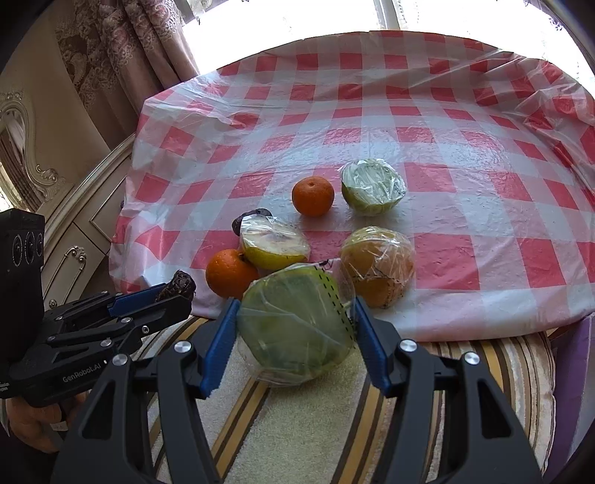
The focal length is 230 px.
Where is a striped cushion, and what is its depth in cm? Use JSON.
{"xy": [321, 430], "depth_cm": 9.2}
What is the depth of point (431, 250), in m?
0.17
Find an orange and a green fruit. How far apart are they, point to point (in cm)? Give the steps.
Orange: pixel (312, 194), depth ≈ 20.7 cm
Green fruit: pixel (372, 187), depth ≈ 18.6 cm
Difference across the image ≈ 5.1 cm
Depth difference = 20.7 − 18.6 = 2.1 cm
Total distance = √(difference across the image² + depth difference²) = √(5.1² + 2.1²) = 5.5 cm
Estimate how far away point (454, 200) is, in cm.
18.9
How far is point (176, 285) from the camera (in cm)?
14.9
